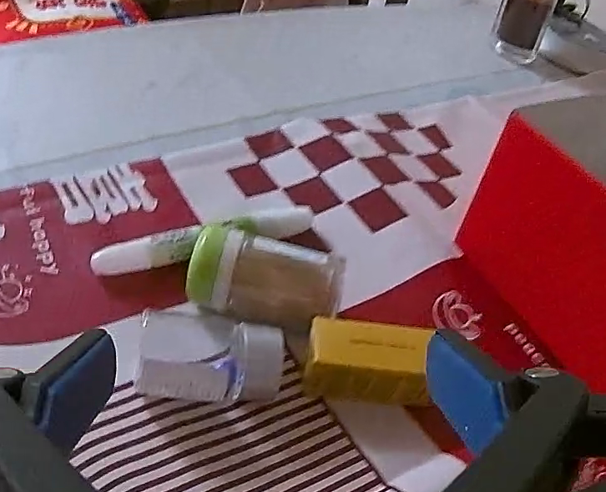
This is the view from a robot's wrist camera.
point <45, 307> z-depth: 32.0 centimeters
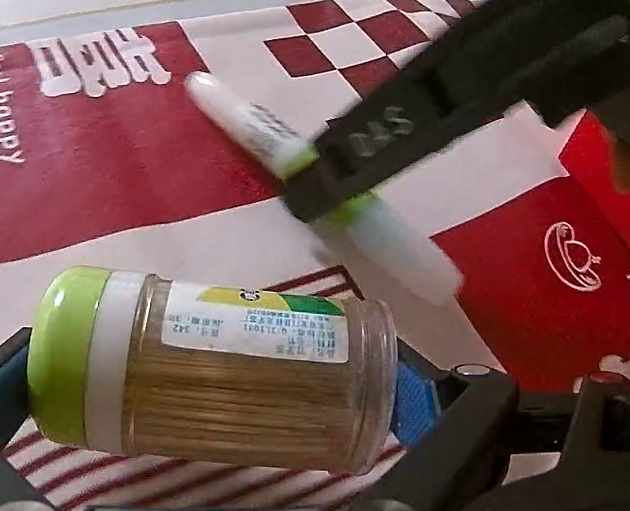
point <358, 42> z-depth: 32.2 centimeters
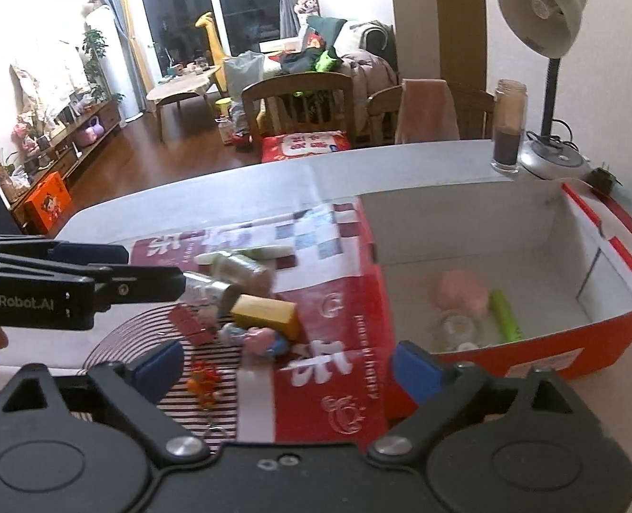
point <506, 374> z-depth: 24.2 centimeters
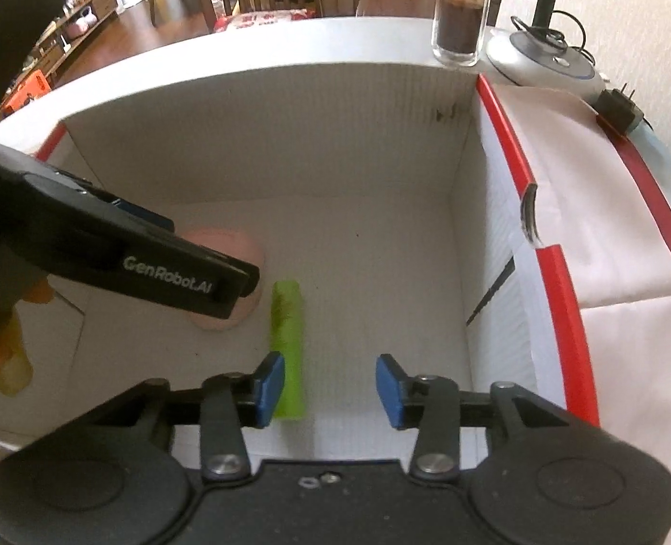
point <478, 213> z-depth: 18.7 centimeters
